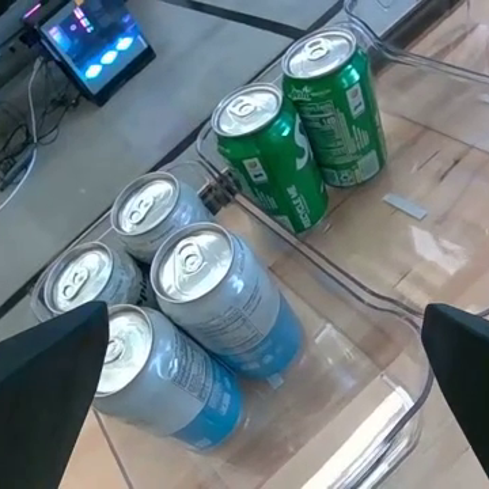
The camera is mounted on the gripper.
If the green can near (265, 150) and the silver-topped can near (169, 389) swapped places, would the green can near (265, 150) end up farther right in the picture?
no
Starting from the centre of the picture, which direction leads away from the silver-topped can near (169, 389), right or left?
right
